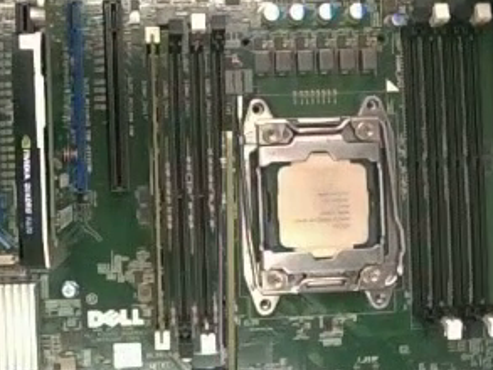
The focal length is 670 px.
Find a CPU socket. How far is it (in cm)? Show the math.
Pixel: (320, 175)
Edge pixels: (321, 119), (323, 292)
Size in the image = sqrt((323 - 321)**2 + (292 - 119)**2) = 173 px
Actual size ~ 8.2 cm
Distance from the camera = focal length * actual size / size in the image = 670 * 8.2 / 173 = 31.8 cm
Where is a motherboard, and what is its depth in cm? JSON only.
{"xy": [179, 138], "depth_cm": 31.7}
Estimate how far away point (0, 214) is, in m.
0.31
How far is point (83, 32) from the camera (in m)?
0.32
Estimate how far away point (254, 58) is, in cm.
31.8
